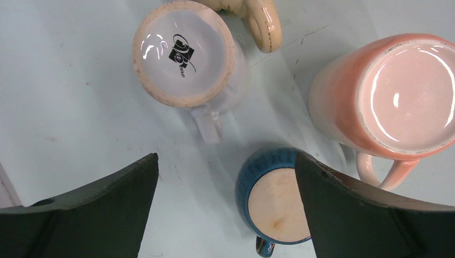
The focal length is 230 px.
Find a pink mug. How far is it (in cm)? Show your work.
Position in the image: (408, 97)
Edge pixels: (358, 49), (436, 152)
Span in pixels = sqrt((436 - 358)^2 + (152 - 49)^2) = 129 px
Physical span: about 8.4 cm
Distance = focal length * physical span / span in pixels = 230 * 8.4 / 129 = 15.0 cm
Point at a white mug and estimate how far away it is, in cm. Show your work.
Position in the image: (185, 54)
Edge pixels: (162, 103), (227, 27)
Span in pixels = sqrt((227 - 162)^2 + (103 - 27)^2) = 100 px
Physical span: about 6.2 cm
Distance = focal length * physical span / span in pixels = 230 * 6.2 / 100 = 14.3 cm
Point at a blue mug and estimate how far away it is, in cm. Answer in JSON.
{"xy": [273, 201], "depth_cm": 18.4}
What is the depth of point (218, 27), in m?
0.140
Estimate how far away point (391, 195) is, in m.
0.081
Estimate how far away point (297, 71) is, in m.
0.231
